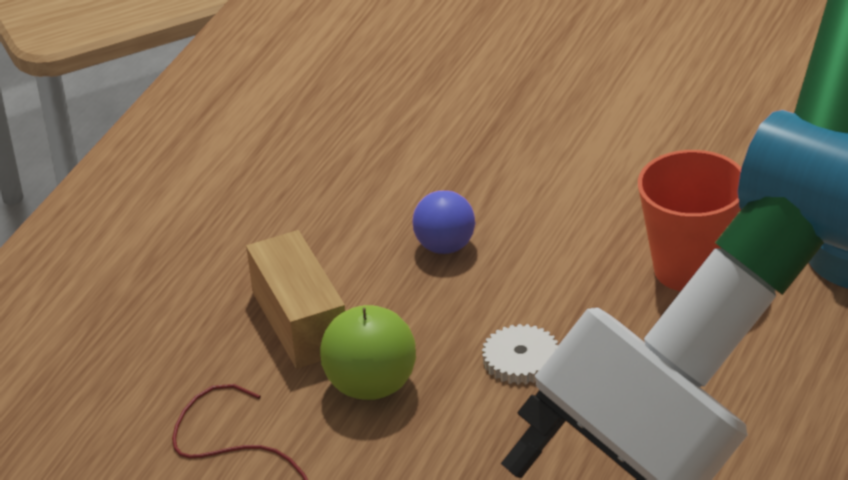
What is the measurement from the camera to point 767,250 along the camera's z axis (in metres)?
1.425

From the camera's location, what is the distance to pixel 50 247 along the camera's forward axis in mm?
1874

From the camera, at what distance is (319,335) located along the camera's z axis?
5.677ft

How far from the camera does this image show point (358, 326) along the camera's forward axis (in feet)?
5.499

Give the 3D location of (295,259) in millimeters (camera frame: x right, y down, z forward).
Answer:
(-98, 15, 1768)

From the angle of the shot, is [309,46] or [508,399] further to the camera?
[309,46]

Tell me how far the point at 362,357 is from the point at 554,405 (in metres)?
0.233

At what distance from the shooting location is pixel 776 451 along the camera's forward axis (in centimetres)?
164.1

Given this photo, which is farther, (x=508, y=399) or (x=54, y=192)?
(x=54, y=192)

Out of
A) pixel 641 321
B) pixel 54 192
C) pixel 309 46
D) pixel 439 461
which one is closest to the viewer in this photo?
pixel 439 461

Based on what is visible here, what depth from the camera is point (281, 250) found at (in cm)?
177.8

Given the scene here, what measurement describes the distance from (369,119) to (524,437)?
0.571 metres

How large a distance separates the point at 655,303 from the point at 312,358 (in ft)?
0.874

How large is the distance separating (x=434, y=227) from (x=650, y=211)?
6.87 inches

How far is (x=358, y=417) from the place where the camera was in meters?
1.695

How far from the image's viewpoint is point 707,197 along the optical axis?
70.78 inches

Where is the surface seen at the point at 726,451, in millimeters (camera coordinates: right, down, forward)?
(187, 131, 1432)
